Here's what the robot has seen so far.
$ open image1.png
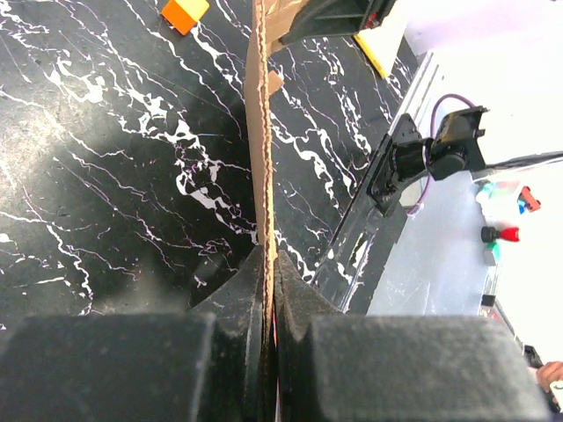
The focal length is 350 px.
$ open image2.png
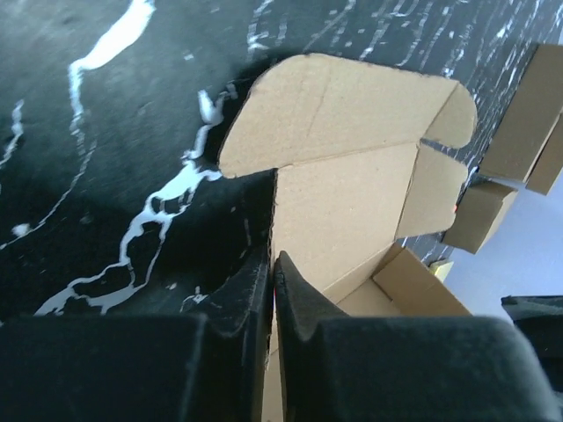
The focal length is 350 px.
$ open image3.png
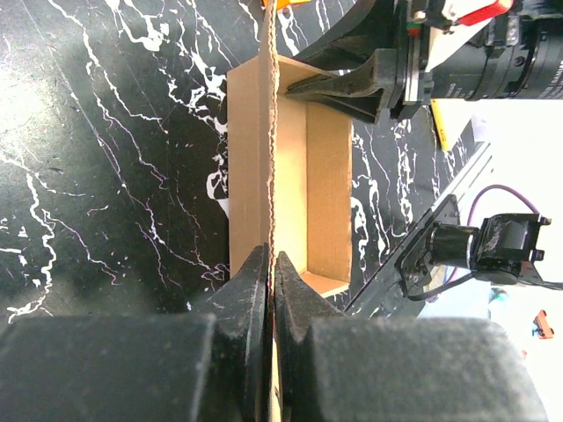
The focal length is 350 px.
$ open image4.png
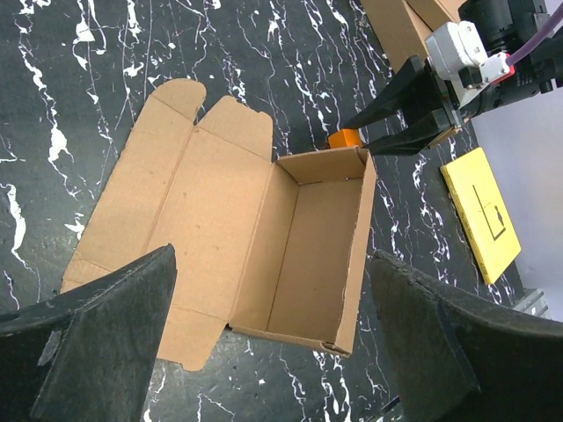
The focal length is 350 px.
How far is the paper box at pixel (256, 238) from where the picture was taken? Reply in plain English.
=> In camera coordinates, the paper box at pixel (256, 238) has a depth of 35.1 cm.
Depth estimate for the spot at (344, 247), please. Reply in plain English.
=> The spot at (344, 247) lies at roughly 33.0 cm from the camera.
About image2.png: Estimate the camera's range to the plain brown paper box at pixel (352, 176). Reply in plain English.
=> Seen from the camera, the plain brown paper box at pixel (352, 176) lies at a depth of 20.4 cm.
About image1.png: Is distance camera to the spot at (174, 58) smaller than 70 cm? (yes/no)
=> Yes.
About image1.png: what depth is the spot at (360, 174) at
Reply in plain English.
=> Measured from the camera, the spot at (360, 174) is 52.8 cm away.
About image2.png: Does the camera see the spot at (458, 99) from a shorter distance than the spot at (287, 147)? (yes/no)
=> No.
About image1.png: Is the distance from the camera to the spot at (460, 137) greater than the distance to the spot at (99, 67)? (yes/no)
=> Yes.
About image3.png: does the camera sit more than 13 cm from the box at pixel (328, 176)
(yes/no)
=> Yes.
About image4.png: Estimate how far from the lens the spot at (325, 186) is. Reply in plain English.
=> The spot at (325, 186) sits 38.1 cm from the camera.
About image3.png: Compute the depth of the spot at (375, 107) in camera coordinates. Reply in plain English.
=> The camera sees the spot at (375, 107) at a depth of 26.7 cm.
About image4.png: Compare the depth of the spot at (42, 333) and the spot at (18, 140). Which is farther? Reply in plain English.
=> Between the spot at (42, 333) and the spot at (18, 140), the greater distance from the camera belongs to the spot at (18, 140).
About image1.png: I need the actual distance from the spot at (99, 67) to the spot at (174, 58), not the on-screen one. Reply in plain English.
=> The spot at (99, 67) and the spot at (174, 58) are 7.5 cm apart.
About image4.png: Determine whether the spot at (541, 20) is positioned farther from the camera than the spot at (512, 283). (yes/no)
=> No.
